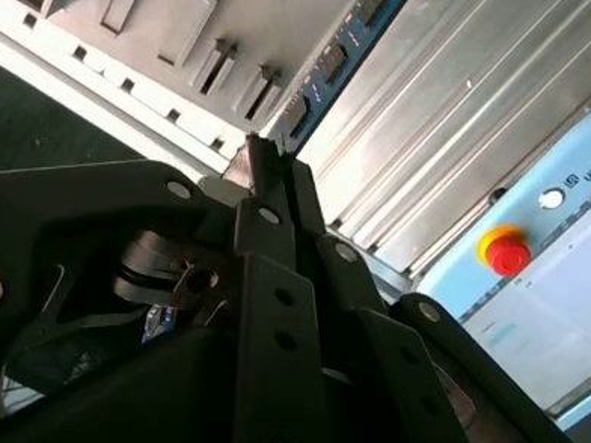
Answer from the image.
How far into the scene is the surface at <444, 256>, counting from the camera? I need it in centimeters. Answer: about 47.5 cm
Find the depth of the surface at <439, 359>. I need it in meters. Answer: about 0.118 m
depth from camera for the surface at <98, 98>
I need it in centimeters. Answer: about 43.3 cm
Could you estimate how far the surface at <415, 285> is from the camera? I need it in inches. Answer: about 20.0 in
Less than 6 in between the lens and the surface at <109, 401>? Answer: yes
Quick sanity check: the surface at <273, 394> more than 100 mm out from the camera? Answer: no
